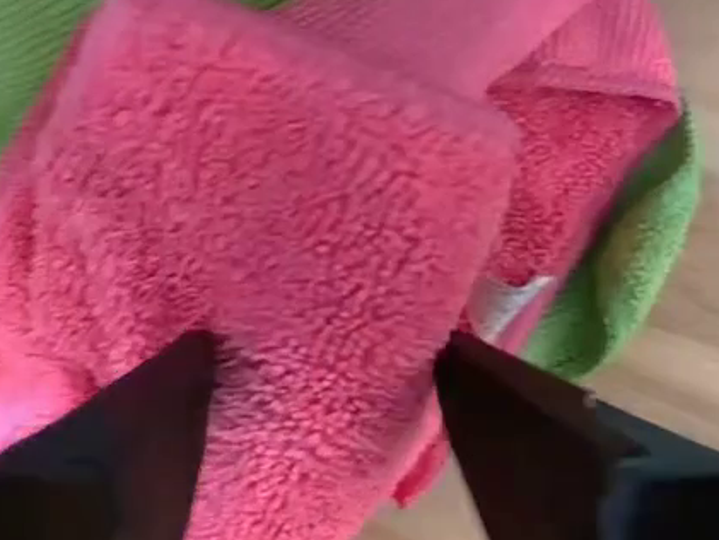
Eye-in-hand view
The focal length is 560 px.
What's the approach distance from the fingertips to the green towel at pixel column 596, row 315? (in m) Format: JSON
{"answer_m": 0.014}
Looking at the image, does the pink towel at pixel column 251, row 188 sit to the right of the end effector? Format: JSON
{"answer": false}
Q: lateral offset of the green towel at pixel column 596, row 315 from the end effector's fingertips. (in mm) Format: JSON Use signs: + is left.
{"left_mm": -60}
